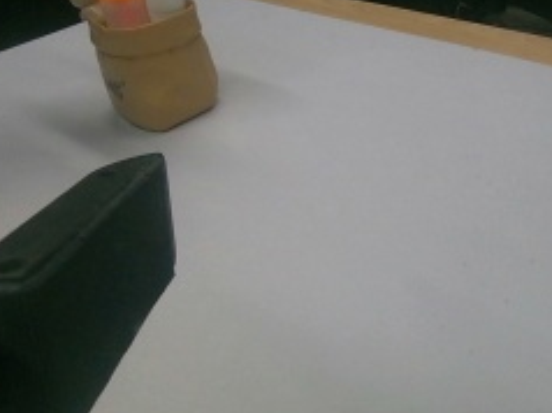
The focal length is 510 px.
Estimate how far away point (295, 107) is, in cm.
37.1
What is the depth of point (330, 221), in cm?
26.8
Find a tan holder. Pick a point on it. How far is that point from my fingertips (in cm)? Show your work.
Where the fingertips would meet: at (385, 171), depth ≈ 11.2 cm
Tan holder: at (156, 59), depth ≈ 32.6 cm
Ahead = object depth − fingertip depth = 32.6 − 11.2 = 21.4 cm
Right of the fingertips ≈ -13.1 cm
Down from the fingertips ≈ -6.0 cm
Distance = √(ahead² + right² + down²) = √(21.4² + (-13.1)² + (-6.0)²) = 25.8 cm
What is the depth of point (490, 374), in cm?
19.2
